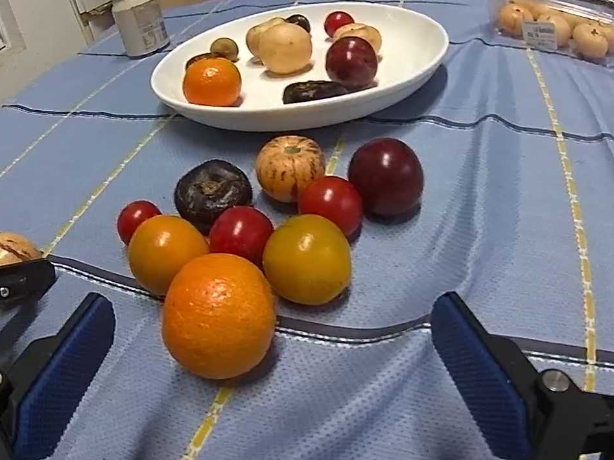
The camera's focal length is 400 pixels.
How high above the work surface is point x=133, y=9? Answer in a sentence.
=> Its height is 6.7 centimetres.
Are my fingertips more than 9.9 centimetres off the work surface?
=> No.
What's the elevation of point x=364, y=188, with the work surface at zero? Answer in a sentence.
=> Its height is 2.1 centimetres.
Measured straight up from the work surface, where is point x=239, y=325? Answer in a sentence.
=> Its height is 3.6 centimetres.
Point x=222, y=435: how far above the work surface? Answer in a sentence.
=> Its height is 0.0 centimetres.
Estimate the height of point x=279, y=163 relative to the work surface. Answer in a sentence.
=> It's 3.0 centimetres up.
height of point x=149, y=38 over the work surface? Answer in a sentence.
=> It's 2.1 centimetres up.
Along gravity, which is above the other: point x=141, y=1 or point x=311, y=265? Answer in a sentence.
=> It's point x=141, y=1.
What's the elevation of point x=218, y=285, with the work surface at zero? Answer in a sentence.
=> Its height is 4.4 centimetres.
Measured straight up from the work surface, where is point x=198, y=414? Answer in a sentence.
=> It's 0.0 centimetres up.
